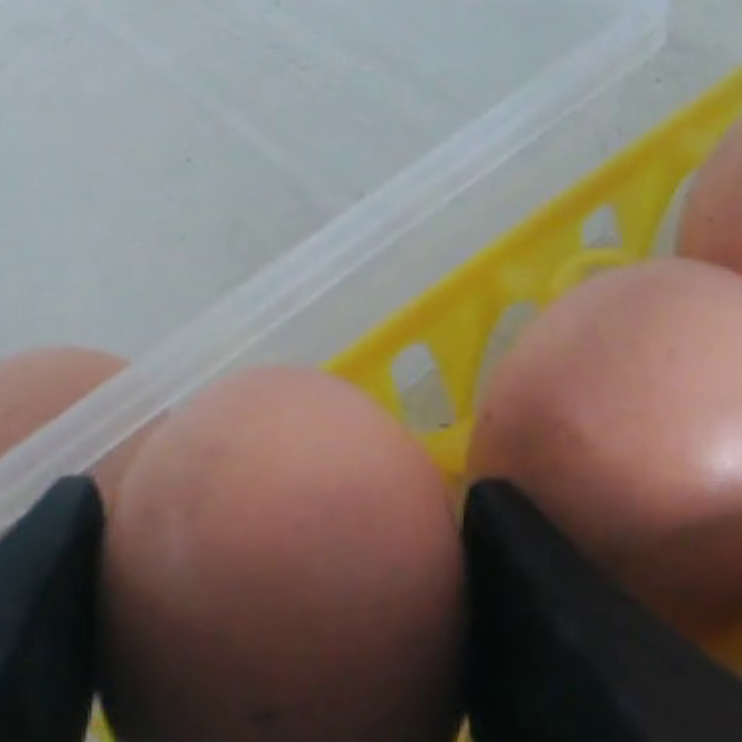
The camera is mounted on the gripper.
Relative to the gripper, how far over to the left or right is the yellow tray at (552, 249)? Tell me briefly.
51 mm right or so.
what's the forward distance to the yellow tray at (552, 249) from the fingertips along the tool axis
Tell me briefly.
Roughly 65 mm.
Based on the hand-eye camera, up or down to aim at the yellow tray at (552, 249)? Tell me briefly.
Head up to aim at the yellow tray at (552, 249).
